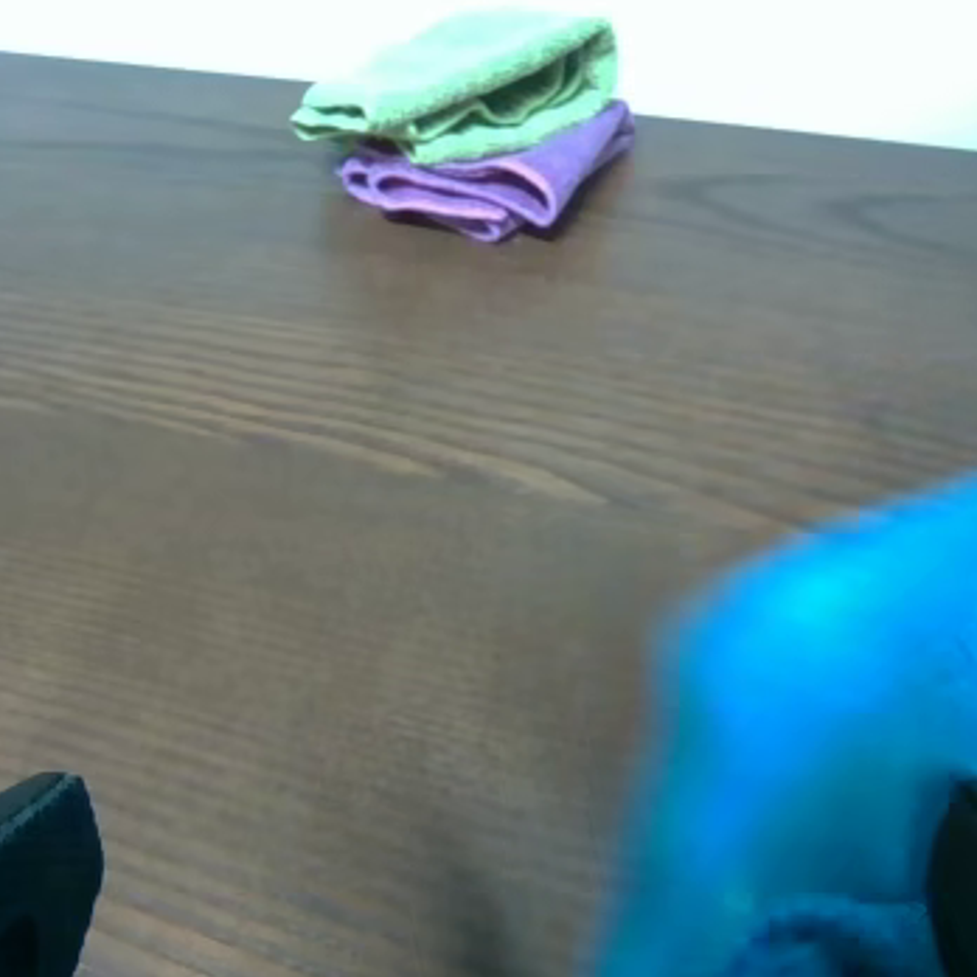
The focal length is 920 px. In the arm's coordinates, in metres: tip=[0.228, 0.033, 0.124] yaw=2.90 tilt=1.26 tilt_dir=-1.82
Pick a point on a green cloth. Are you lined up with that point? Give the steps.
Green cloth: pixel (503, 77)
Going straight down, the gripper lands: below the picture
Error right in the picture ≈ 0.001 m
Error up in the picture ≈ 0.414 m
Picture right, in the arm's axes = (cos(yaw), sin(yaw)) = (cos(2.90), sin(2.90)) = (-0.971, 0.239)
Picture up, in the arm's axes = (-sin(yaw), cos(yaw)) = (-0.239, -0.971)
Move = error right · picture right + error up · picture up = 0.001 · (-0.971, 0.239) + 0.414 · (-0.239, -0.971) = (-0.100, -0.402) m
Target = tip + move = (0.228, 0.033) + (-0.100, -0.402) = (0.128, -0.369) m
Length of the move = √((-0.100)² + (-0.402)²) = 0.414 m
Lined up (within 0.02 m)? 0.414 ≥ 0.02, so no
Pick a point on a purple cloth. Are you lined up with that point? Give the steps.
Purple cloth: pixel (489, 195)
Going straight down, the gripper lands: below the picture
Error right in the picture ≈ -0.006 m
Error up in the picture ≈ 0.374 m
Picture right, in the arm's axes = (cos(yaw), sin(yaw)) = (cos(2.90), sin(2.90)) = (-0.971, 0.239)
Picture up, in the arm's axes = (-sin(yaw), cos(yaw)) = (-0.239, -0.971)
Move = error right · picture right + error up · picture up = -0.006 · (-0.971, 0.239) + 0.374 · (-0.239, -0.971) = (-0.084, -0.365) m
Target = tip + move = (0.228, 0.033) + (-0.084, -0.365) = (0.144, -0.332) m
Length of the move = √((-0.084)² + (-0.365)²) = 0.375 m
Lined up (within 0.02 m)? 0.375 ≥ 0.02, so no
